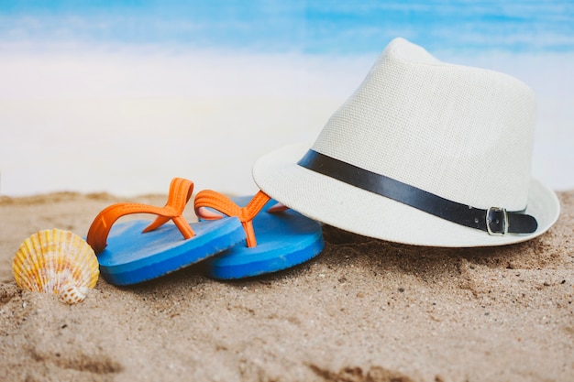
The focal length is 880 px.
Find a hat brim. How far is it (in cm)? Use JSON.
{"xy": [382, 209], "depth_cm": 75.3}
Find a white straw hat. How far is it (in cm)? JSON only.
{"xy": [421, 157], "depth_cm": 77.0}
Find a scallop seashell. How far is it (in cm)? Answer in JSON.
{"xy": [56, 265], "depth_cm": 71.8}
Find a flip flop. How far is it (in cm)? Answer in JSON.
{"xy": [158, 238], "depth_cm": 80.2}
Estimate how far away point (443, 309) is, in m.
0.712
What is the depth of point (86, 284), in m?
0.728
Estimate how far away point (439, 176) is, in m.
0.769
